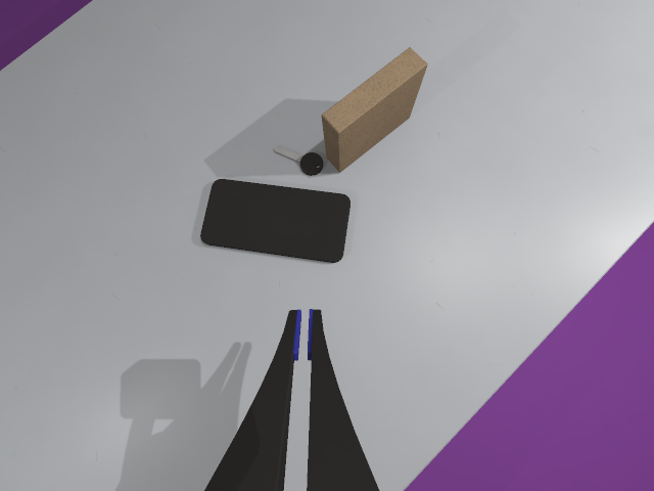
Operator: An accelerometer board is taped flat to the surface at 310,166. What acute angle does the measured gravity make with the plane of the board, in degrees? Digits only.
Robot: 90
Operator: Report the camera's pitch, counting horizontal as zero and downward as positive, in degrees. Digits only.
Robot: 78
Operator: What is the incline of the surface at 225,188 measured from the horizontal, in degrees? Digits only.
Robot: 0
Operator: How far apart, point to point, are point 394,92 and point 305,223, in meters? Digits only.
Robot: 0.140
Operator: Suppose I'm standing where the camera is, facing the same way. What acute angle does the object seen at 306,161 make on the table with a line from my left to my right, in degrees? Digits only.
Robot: 35
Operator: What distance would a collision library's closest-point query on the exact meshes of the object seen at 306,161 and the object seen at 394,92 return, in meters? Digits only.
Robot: 0.005
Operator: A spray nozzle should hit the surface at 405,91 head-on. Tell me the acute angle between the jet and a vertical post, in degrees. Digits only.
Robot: 90
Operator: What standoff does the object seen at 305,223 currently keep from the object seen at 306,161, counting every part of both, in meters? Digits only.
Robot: 0.018
